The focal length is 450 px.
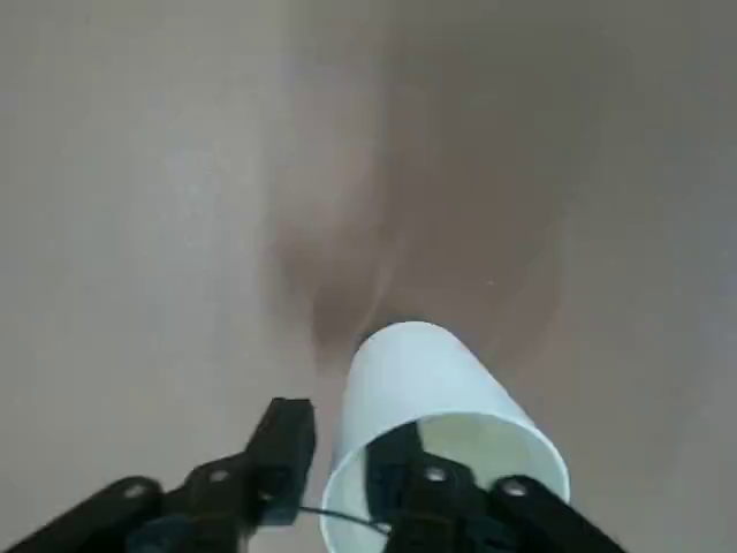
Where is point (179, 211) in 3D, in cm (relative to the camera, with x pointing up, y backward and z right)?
(2.9, -18.3, -8.0)

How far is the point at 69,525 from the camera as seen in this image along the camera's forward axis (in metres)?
0.08

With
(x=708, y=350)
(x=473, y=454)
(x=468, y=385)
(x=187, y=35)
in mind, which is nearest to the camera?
(x=468, y=385)

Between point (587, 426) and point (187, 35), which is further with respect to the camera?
point (587, 426)

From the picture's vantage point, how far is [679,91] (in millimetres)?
180

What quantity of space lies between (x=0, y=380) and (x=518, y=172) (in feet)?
0.82

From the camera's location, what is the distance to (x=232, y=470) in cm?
10.1

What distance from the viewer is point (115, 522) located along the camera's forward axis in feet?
0.27

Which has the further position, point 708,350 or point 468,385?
point 708,350

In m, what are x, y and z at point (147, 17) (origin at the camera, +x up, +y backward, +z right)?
(0.096, -0.160, -0.081)

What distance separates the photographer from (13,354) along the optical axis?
199 millimetres

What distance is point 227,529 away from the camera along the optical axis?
0.269ft

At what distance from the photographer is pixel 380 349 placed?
0.609 ft

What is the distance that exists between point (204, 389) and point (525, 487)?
0.16 metres

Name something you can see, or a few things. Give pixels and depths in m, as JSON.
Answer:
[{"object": "white cup", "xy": [443, 432], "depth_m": 0.198}]

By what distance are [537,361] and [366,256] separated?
0.10 m

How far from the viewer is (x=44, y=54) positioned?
6.39 inches

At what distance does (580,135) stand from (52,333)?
0.802ft
